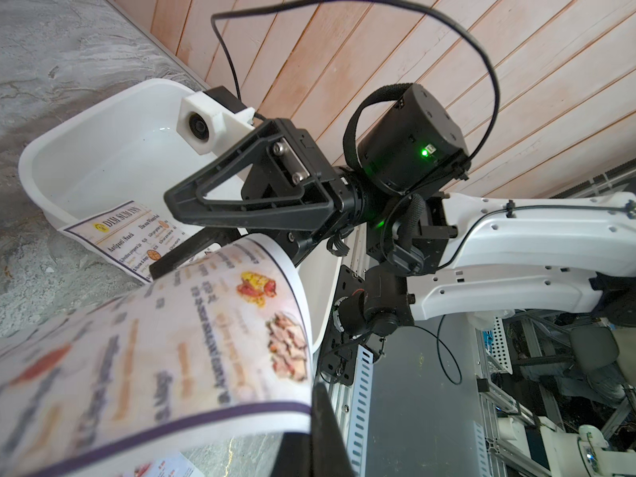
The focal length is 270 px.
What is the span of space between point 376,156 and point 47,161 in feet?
0.976

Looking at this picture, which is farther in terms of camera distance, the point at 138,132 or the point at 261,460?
the point at 138,132

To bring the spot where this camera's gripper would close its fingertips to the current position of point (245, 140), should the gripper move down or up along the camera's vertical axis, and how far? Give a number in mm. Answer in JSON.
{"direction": "up", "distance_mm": 101}

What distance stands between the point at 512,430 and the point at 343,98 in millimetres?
842

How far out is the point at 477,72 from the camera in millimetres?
476

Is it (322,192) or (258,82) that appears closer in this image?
(322,192)

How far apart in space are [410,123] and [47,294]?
13.86 inches

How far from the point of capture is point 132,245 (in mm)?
251

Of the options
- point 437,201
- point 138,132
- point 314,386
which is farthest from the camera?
point 138,132

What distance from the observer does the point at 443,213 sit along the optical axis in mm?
244

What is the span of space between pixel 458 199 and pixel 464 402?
0.552 m

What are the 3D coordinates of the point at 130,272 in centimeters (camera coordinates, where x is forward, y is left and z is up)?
(23.0, 16.5, -2.8)

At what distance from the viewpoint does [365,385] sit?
437 mm

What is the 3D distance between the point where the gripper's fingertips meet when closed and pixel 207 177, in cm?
10.1

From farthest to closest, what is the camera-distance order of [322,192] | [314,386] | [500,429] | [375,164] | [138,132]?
1. [500,429]
2. [138,132]
3. [375,164]
4. [322,192]
5. [314,386]

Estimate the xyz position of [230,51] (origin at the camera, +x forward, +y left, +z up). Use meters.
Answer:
(0.515, 0.169, 0.336)

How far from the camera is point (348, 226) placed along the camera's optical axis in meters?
0.217

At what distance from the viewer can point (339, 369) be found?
0.409m

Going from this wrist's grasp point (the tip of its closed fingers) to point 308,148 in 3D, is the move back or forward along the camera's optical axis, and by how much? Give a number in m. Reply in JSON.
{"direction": "forward", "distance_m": 0.067}

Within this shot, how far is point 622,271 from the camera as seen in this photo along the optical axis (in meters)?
0.257

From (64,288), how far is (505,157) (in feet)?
2.355

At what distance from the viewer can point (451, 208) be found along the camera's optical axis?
24.7 centimetres

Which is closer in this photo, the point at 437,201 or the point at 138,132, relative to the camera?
the point at 437,201

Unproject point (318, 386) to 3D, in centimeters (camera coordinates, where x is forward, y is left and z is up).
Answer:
(9.1, 0.0, -4.8)

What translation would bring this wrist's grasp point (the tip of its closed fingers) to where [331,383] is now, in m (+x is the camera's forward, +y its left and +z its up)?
(0.305, -0.022, -0.153)

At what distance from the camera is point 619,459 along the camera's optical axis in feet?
2.211

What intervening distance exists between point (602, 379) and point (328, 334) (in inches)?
98.05
